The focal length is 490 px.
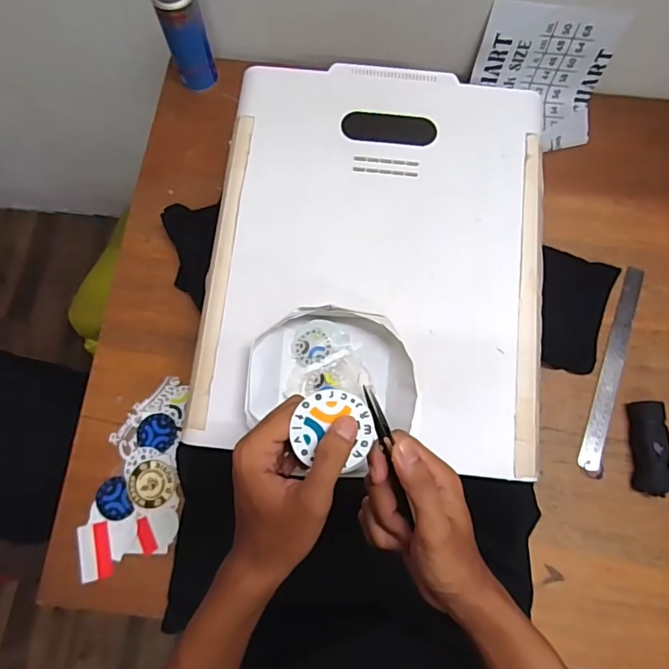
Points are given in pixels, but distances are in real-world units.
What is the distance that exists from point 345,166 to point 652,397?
0.566 meters

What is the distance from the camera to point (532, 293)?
580mm

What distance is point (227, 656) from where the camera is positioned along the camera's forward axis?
1.100 ft

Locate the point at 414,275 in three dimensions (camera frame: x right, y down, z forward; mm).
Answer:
(97, -71, 591)

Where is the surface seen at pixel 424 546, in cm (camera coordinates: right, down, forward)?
(6.0, 14.2, 32.5)

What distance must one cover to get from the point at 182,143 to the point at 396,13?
0.448 metres

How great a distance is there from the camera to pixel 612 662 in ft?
2.081

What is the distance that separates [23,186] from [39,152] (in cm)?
14.2

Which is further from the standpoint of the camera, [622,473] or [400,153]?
[622,473]

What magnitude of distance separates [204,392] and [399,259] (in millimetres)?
282

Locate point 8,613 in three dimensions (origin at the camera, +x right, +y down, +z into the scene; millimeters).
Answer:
(-909, 778, 1356)

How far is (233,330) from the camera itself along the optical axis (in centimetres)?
57.1

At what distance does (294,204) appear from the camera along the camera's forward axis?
606mm

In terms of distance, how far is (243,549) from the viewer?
335 millimetres

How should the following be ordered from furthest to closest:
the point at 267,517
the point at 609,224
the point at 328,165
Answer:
1. the point at 609,224
2. the point at 328,165
3. the point at 267,517

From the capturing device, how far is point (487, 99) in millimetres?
633

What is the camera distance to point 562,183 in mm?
814

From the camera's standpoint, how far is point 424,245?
1.966 ft

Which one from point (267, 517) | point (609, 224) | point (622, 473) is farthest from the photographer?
point (609, 224)

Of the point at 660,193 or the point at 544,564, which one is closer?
the point at 544,564

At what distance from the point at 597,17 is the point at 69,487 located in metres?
1.034

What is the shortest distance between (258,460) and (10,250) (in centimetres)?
175.4
